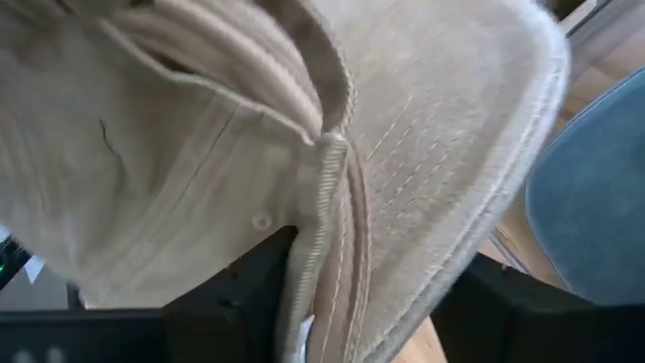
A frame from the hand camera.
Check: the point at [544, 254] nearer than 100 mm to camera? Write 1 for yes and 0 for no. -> 0
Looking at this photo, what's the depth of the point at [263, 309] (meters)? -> 0.070 m
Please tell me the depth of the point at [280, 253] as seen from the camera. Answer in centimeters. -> 8.4 cm
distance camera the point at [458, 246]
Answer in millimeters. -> 72 mm
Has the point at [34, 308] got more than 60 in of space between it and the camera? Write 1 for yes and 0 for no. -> 1
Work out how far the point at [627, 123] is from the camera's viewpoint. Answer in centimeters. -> 20.2 cm
